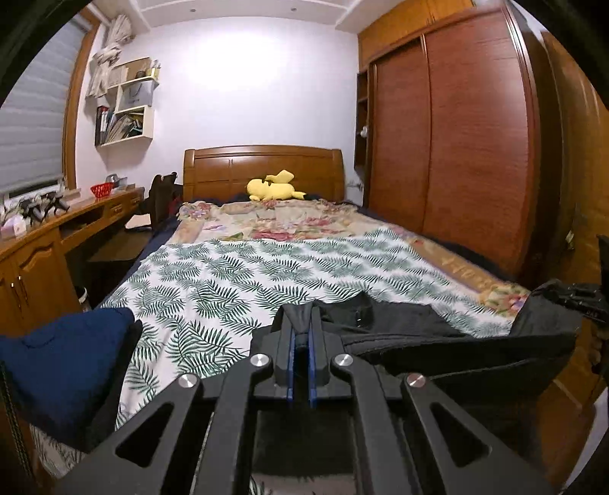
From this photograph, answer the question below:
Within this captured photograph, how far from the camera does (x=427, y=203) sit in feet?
4.070

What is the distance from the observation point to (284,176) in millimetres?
1874

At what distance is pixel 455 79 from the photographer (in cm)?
78.4

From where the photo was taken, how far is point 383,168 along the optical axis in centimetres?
167.7

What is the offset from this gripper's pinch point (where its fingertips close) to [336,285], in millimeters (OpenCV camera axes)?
(108, 67, 609)

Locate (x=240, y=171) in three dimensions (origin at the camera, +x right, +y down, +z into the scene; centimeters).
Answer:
(-53.4, -70.3, 187.9)

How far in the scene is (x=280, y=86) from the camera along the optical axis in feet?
5.843

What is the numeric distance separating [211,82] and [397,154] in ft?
5.705

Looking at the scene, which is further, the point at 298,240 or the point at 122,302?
the point at 298,240

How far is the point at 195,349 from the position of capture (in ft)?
1.385

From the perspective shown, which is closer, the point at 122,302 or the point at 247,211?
the point at 122,302

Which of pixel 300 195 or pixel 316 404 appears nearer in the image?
pixel 316 404

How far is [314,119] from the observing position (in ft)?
6.509

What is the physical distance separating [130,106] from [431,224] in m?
2.481

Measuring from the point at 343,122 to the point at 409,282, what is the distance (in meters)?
1.930

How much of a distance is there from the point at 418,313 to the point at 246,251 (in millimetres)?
699

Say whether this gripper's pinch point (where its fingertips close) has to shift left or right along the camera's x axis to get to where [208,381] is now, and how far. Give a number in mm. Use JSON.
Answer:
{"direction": "left", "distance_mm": 33}

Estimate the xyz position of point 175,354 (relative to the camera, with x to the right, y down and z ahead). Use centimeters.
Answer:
(-26.6, 21.1, 40.3)

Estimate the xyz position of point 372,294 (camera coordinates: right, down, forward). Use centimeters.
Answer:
(21.2, 12.5, 68.5)

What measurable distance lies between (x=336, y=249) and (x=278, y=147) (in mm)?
1370

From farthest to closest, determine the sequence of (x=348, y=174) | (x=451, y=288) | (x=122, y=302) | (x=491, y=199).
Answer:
1. (x=348, y=174)
2. (x=491, y=199)
3. (x=451, y=288)
4. (x=122, y=302)

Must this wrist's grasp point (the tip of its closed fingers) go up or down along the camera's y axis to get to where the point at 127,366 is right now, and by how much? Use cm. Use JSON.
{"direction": "down", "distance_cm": 17.4}

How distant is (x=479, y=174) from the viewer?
832 mm

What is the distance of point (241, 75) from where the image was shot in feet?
5.394

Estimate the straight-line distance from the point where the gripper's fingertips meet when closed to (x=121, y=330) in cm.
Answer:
41.2

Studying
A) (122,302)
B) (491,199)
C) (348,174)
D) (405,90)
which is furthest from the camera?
(348,174)

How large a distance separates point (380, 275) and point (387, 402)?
2.558ft
